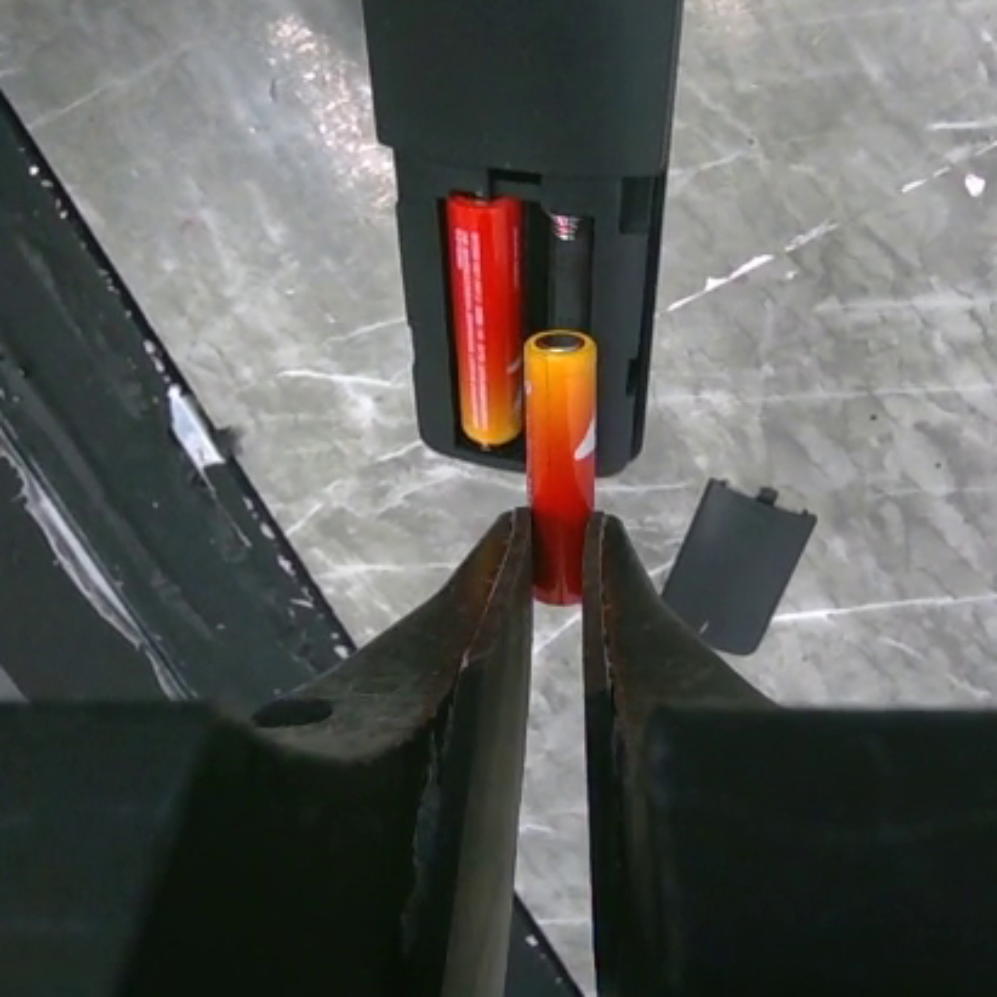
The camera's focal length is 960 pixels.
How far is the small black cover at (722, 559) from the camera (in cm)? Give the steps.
Physical size ~ 3.7 cm
Edges: (685, 542), (784, 588)
Size in pixels = sqrt((784 - 685)**2 + (588 - 542)**2) = 109 px
Distance from the camera = focal length * physical size / size in pixels = 960 * 3.7 / 109 = 32.6 cm
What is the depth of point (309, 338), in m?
0.313
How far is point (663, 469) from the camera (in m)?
0.320
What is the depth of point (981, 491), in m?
0.318
